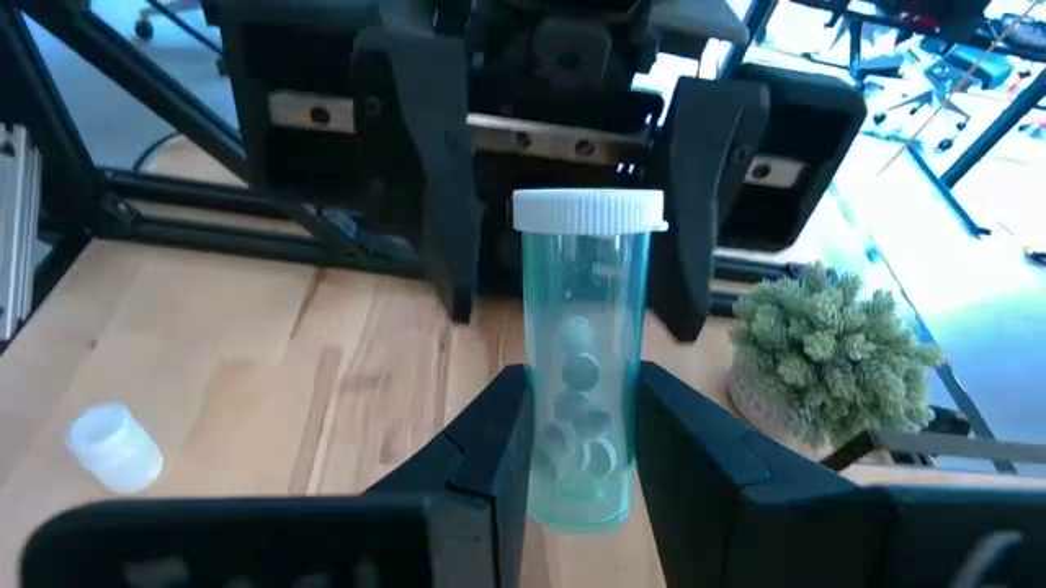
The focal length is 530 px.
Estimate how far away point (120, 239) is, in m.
0.448
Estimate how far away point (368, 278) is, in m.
0.482
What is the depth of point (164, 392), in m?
0.376
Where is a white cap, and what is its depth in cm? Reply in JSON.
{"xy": [589, 211], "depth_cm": 8.9}
